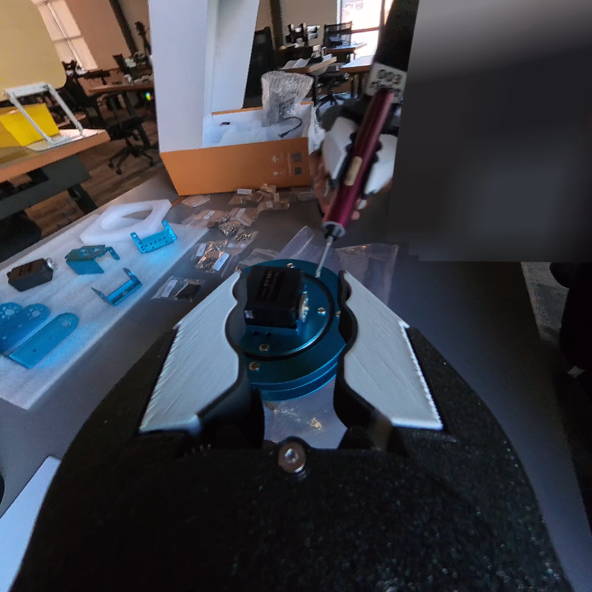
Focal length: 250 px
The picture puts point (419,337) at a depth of 8.8 cm.
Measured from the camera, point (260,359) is 16.4 cm away.
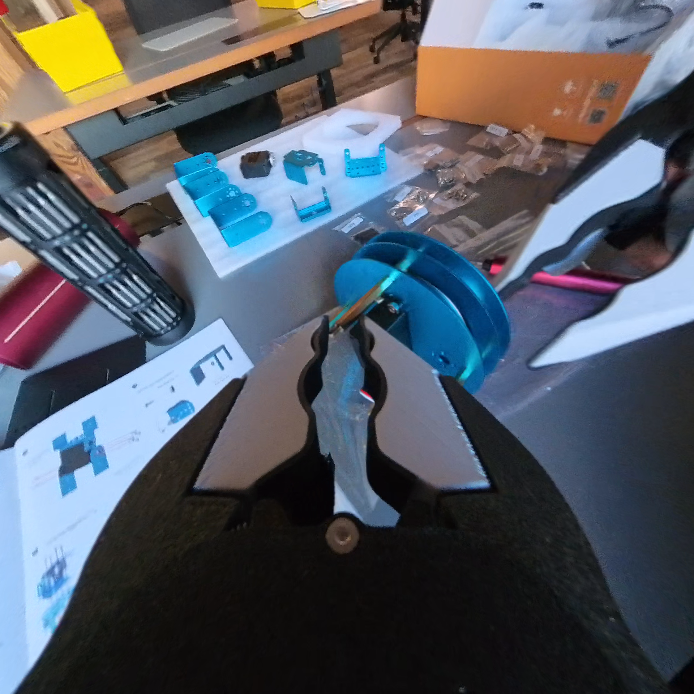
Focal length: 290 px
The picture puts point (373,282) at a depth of 16.8 cm.
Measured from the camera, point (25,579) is 20.1 cm away.
